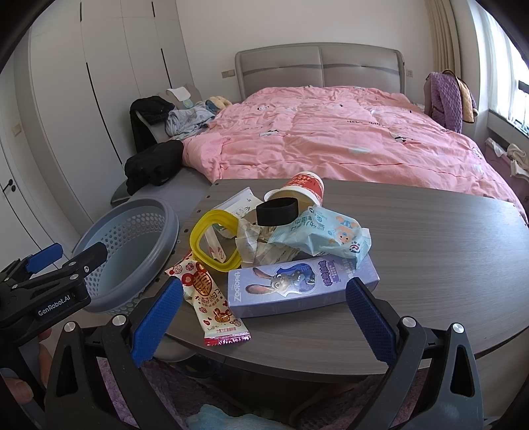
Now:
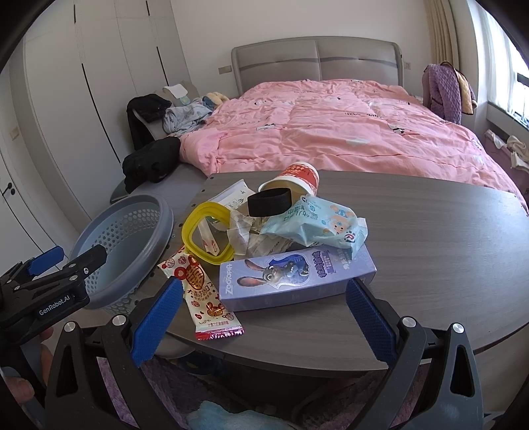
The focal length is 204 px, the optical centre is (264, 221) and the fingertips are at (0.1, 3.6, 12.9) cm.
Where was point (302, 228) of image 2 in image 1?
[309, 239]
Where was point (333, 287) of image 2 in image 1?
[337, 295]
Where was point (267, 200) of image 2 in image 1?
[275, 210]
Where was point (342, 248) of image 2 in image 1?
[347, 258]
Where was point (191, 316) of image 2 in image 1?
[200, 322]
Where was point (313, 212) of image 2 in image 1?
[320, 222]
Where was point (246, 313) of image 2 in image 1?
[253, 320]
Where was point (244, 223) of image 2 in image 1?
[252, 232]
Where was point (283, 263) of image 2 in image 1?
[291, 272]
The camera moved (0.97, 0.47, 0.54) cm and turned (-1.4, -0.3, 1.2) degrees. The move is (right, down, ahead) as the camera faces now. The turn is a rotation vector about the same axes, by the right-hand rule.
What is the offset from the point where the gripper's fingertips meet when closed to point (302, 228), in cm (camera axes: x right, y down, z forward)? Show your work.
Match in image 1: (309, 239)
Lens distortion: small
With the camera's turn undone = (309, 239) rotated by (1.4, 0.3, -1.2) degrees = (310, 233)
Shift in x = 310 - 302 = 8 px, too small to triangulate
Depth by eye ~ 19.1 cm
Right of the camera = (x - centre x) * depth / focal length = (302 - 264) * 19.1 / 204 = 3.6 cm
Down from the camera = (y - centre y) * depth / focal length = (228 - 221) * 19.1 / 204 = 0.7 cm
From the fingertips = (right, down, depth) - fingertips = (3.6, 0.7, 19.1) - (0.1, 3.6, 12.9) = (3.5, -2.9, 6.2) cm
Would the fingertips close on that exact spot? no
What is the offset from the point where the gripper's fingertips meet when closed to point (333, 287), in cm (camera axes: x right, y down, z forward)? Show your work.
Match in image 1: (337, 295)
Lens distortion: small
With the camera's turn undone = (337, 295) rotated by (1.4, 0.3, -1.2) degrees = (339, 288)
Shift in x = 339 - 333 = 6 px, too small to triangulate
Depth by eye ~ 17.3 cm
Right of the camera ~ 6.3 cm
Down from the camera ~ 6.0 cm
From the fingertips = (right, down, depth) - fingertips = (6.3, 6.0, 17.3) - (0.1, 3.6, 12.9) = (6.2, 2.4, 4.4) cm
Would the fingertips close on that exact spot? no
